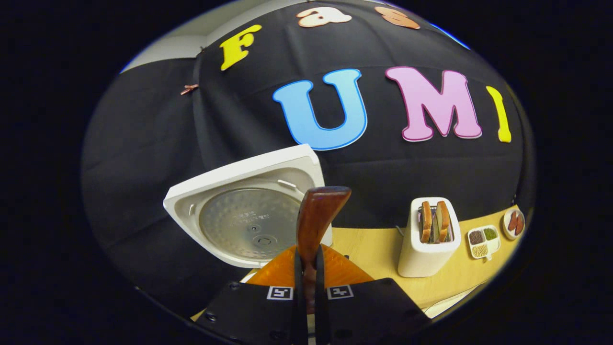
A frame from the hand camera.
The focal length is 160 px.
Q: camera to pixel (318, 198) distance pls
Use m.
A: Approximately 0.09 m.
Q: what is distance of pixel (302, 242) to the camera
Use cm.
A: Approximately 10 cm.
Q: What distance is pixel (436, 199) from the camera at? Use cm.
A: Approximately 32 cm.
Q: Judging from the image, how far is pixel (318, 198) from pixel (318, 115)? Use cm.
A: Approximately 49 cm.
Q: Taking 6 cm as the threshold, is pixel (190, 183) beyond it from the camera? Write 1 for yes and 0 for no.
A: 1
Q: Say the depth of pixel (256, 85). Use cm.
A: Approximately 49 cm.
